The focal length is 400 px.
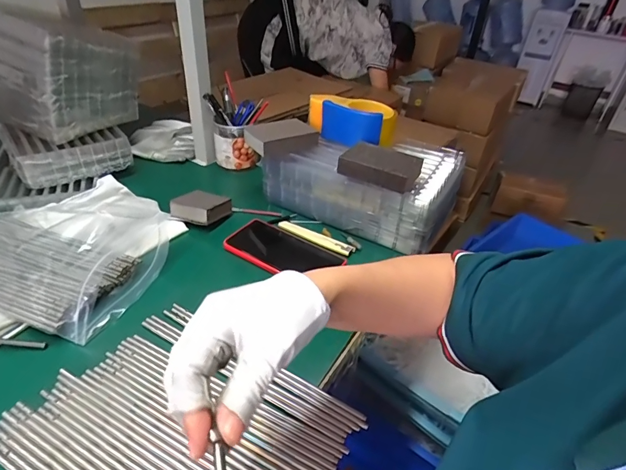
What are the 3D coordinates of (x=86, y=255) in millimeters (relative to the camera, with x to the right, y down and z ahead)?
(-288, 26, 508)

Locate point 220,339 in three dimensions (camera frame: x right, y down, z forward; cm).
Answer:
(-5.3, 5.9, 22.8)

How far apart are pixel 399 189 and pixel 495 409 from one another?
320 millimetres

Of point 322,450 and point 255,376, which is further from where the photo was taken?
point 322,450

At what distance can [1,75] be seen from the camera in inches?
24.43

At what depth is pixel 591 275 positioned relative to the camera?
0.233 metres

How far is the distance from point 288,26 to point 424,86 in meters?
0.732

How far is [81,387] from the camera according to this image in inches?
15.08

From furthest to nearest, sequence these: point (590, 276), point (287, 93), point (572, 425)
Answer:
point (287, 93) > point (590, 276) > point (572, 425)

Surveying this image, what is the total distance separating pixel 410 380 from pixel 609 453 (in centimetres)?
58.9

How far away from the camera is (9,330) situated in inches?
16.65

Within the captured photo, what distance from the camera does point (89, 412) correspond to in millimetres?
364

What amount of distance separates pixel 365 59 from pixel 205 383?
1.646 m

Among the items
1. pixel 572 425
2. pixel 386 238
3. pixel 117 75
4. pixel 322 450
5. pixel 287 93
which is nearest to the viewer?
pixel 572 425

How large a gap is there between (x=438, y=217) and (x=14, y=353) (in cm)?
51.5

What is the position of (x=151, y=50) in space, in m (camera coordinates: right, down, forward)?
(-0.725, -0.829, 1.796)

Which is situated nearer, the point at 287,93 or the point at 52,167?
the point at 52,167

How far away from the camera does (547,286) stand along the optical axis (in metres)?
0.260

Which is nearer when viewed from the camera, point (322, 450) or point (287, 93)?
point (322, 450)

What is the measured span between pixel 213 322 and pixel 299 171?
40.2 centimetres

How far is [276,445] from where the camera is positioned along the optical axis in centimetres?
35.0

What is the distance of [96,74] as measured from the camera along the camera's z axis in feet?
2.117

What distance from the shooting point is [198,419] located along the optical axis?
0.675 feet
